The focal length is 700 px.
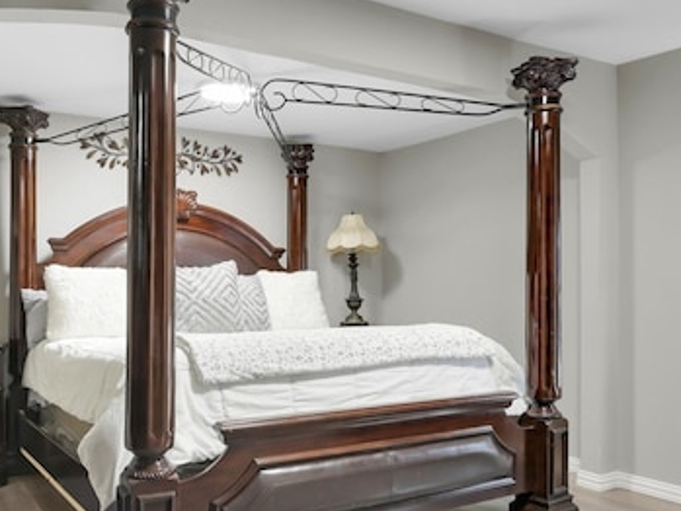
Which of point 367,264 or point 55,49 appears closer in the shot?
point 55,49

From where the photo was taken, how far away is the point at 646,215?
13.0 ft

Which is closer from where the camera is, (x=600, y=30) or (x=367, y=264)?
(x=600, y=30)

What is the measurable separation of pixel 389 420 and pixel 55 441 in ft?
5.51

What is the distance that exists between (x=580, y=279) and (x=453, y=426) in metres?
1.54

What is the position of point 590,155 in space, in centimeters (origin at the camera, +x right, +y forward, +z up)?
(137, 403, 55)

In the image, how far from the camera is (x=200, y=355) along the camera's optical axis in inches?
97.7

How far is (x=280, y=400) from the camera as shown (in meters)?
2.65

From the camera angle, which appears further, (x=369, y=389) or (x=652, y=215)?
(x=652, y=215)

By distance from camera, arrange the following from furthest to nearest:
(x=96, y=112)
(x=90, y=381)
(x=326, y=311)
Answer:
(x=326, y=311) > (x=96, y=112) > (x=90, y=381)

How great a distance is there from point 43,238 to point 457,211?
2836 mm

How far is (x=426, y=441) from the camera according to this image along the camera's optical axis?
3.00 metres

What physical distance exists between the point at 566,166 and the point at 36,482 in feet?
12.0

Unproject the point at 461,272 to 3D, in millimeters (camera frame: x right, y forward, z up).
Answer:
(850, 5057, -128)

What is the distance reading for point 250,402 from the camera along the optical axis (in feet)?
8.44

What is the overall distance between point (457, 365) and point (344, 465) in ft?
2.59

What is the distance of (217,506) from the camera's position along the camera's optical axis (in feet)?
7.91

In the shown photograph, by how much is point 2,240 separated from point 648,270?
375cm

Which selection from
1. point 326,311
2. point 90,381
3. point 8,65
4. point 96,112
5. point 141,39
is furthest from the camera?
point 326,311

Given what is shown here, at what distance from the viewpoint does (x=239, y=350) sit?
8.44 ft

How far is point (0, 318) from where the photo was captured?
4.12 m

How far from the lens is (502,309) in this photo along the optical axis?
187 inches

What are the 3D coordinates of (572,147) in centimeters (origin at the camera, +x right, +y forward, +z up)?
(127, 402, 59)
